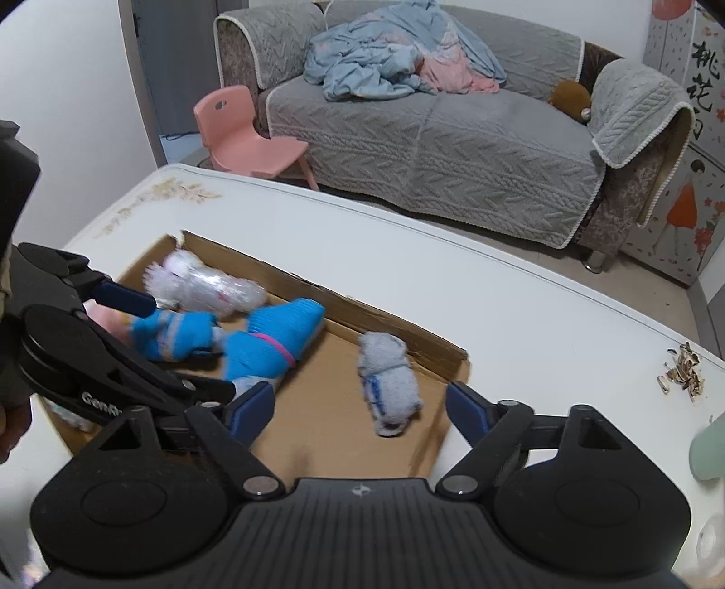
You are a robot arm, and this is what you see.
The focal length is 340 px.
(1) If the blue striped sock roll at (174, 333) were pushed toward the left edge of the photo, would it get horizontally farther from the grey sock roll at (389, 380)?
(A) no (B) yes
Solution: (B)
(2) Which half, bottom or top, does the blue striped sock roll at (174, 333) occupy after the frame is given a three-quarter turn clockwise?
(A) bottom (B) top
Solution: (A)
